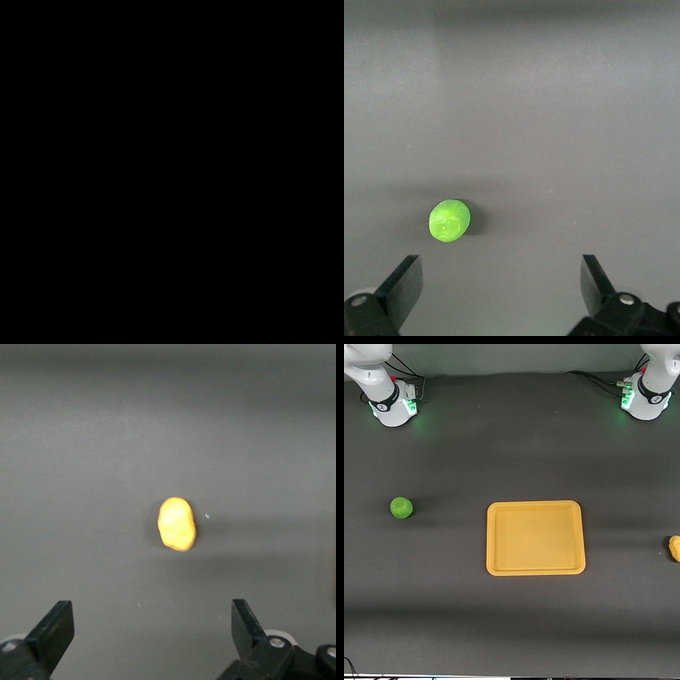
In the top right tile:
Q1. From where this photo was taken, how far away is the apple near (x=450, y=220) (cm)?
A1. Roughly 48.9 centimetres

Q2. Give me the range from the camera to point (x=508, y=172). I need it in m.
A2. Roughly 0.535 metres

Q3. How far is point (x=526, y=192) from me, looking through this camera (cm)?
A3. Roughly 54.3 centimetres

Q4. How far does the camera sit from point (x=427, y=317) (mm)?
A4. Roughly 614 millimetres

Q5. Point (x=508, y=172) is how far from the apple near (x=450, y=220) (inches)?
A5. Roughly 5.6 inches

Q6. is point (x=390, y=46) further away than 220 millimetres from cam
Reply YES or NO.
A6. YES

